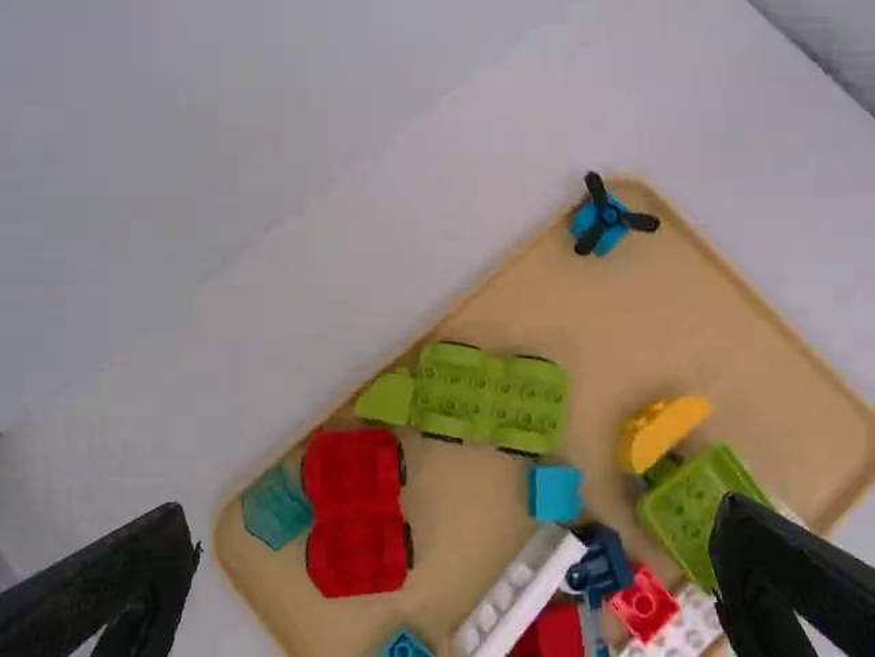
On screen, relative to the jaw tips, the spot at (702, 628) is lower.
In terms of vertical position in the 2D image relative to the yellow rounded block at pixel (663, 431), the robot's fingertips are further down.
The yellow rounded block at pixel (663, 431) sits 26.6cm from the gripper's fingertips.
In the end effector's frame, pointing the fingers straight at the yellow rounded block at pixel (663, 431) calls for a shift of 13.0cm right and 12.4cm down.
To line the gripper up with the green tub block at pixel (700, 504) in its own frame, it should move 15.2cm right and 16.2cm down.
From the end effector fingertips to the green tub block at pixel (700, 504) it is 28.2cm.
